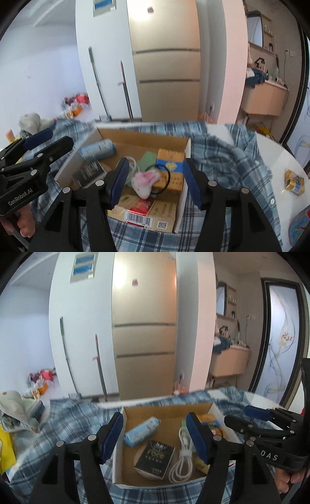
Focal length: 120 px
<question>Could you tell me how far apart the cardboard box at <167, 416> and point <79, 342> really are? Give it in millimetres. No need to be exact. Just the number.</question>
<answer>1415</answer>
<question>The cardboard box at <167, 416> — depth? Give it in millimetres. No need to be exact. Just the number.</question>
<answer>295</answer>
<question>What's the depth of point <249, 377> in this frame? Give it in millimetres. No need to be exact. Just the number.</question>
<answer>1539</answer>
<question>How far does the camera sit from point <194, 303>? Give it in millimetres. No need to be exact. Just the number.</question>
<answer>972</answer>
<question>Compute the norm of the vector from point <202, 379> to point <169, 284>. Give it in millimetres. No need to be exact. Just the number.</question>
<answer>1068</answer>
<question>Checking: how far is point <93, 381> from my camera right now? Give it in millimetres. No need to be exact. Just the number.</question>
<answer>1457</answer>
